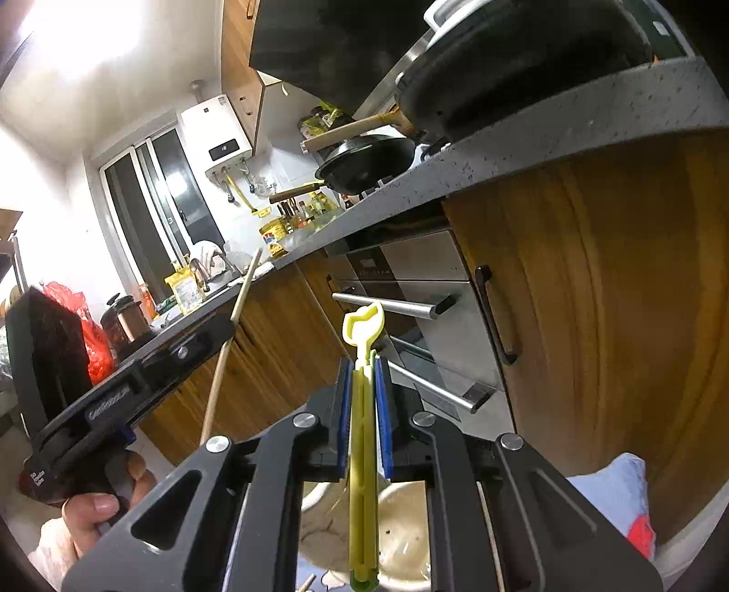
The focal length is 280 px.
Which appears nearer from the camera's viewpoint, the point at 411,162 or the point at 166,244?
the point at 411,162

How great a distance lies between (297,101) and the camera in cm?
118.1

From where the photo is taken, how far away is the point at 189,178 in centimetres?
163.6

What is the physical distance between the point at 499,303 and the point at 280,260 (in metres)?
1.076

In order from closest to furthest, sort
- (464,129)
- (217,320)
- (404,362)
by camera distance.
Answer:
1. (217,320)
2. (464,129)
3. (404,362)

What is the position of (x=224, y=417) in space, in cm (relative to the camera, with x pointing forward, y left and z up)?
(119.3, 68.2, -59.3)

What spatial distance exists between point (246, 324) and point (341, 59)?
1.208 m

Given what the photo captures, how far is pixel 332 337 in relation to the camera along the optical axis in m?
1.394

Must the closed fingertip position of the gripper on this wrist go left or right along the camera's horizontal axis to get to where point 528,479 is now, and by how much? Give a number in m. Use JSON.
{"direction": "right", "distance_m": 0.040}

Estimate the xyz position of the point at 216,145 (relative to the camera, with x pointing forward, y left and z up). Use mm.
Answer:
(1415, 920, 976)

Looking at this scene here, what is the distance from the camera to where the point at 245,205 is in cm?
165.8

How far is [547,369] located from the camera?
0.298m

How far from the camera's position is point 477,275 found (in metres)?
0.316

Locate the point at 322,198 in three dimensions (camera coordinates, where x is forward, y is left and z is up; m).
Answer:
(1.579, 0.226, 0.594)

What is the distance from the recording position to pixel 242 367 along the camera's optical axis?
122.2 cm

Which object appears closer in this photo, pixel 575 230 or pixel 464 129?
pixel 575 230

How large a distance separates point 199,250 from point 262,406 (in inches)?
36.43

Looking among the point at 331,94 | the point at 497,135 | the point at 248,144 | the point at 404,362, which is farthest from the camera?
the point at 248,144

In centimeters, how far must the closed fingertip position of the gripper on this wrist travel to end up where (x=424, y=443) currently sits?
6.0

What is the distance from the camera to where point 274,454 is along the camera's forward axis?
0.062 metres

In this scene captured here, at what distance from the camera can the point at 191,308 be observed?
1.513m

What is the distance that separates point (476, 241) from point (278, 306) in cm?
111.2

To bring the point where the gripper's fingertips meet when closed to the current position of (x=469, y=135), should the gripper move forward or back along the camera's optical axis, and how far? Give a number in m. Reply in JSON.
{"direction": "forward", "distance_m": 0.074}

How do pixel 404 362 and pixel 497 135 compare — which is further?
pixel 404 362

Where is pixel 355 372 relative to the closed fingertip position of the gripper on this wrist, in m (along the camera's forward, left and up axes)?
(-0.009, 0.004, 0.004)

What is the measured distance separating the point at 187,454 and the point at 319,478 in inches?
63.10

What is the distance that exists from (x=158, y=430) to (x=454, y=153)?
163.5cm
